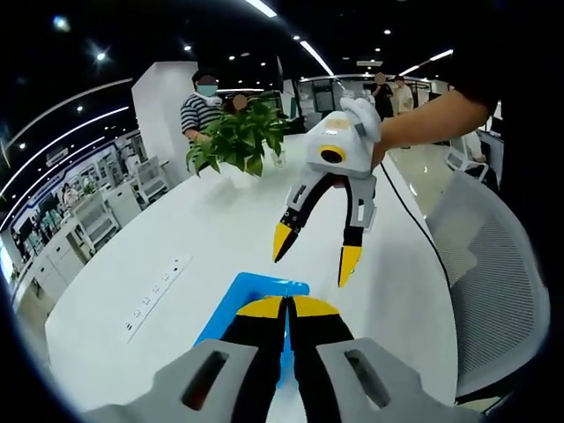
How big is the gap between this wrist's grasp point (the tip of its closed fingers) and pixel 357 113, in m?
0.178

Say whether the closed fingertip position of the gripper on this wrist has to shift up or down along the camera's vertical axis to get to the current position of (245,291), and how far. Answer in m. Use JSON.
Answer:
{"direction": "down", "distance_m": 0.078}

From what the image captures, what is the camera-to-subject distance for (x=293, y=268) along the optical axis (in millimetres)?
355

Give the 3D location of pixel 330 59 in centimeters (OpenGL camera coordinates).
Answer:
(123.5, 429.7, -380.6)

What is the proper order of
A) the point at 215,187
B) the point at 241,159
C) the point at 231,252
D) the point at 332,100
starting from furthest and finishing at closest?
the point at 332,100 → the point at 215,187 → the point at 241,159 → the point at 231,252

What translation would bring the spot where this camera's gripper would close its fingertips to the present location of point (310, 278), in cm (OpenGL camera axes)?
(4.2, -6.3, -21.2)

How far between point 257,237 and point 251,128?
0.354 metres

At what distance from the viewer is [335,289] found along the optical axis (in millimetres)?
294

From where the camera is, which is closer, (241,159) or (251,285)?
(251,285)

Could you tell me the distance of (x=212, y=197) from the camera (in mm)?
726

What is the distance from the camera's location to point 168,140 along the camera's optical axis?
2.508 m

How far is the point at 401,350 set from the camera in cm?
17.0

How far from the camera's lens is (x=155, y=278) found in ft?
1.198

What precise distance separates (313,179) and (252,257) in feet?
0.806

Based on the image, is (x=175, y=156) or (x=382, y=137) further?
(x=175, y=156)

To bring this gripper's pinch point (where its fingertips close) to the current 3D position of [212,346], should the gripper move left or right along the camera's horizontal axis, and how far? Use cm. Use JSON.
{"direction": "left", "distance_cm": 3.0}

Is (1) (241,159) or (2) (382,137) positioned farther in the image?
(1) (241,159)

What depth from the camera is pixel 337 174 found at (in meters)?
0.215

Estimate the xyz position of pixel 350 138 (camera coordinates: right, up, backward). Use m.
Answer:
(0.060, 0.069, -0.156)

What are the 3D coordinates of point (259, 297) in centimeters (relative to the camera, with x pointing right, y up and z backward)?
(-4.7, -15.1, -30.4)

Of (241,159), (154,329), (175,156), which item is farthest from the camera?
(175,156)

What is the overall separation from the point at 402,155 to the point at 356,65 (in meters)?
3.332

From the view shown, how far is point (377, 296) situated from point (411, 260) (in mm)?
116

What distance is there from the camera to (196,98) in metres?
1.201

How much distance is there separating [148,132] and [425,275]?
3.914 meters

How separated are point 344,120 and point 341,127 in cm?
1.2

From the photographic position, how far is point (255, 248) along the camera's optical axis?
425mm
